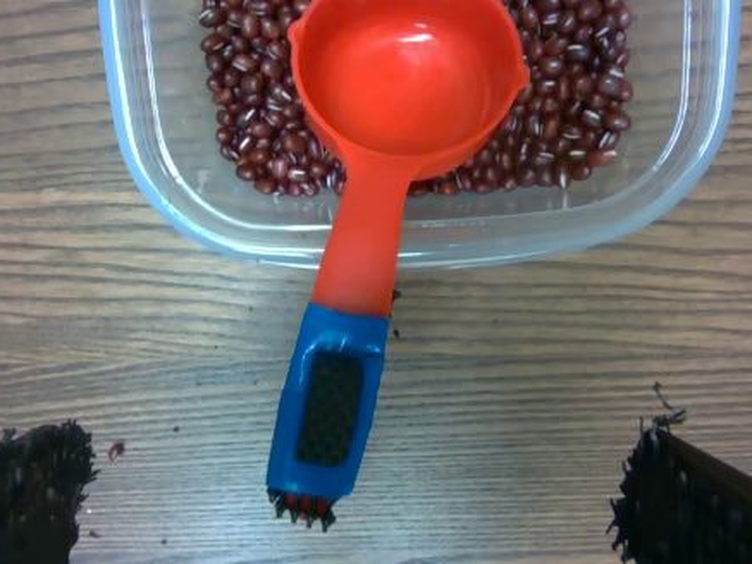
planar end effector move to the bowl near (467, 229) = 0.03 meters to the right, 0.01 meters up.
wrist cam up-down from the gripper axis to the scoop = 0.05 meters up.
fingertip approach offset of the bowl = 0.07 meters.
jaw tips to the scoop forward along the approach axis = 0.11 meters.
